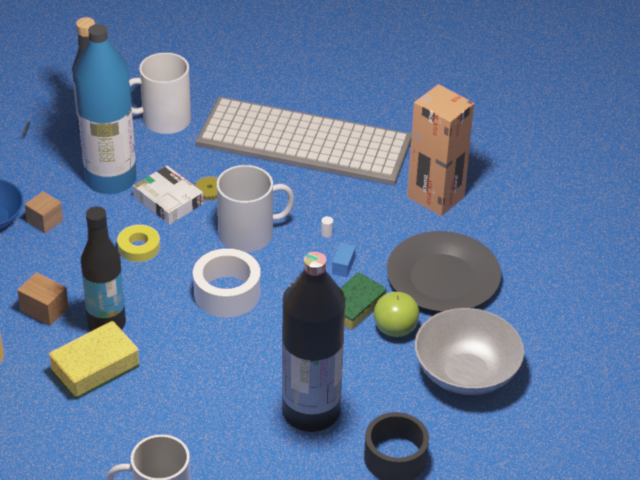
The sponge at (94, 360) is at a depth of 2.5 metres.
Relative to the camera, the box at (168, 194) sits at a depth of 2.8 metres.
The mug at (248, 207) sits 2.6 metres from the camera.
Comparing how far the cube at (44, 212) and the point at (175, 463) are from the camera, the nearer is the point at (175, 463).
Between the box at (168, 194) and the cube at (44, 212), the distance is 0.2 metres.
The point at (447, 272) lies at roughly 2.7 metres from the camera.
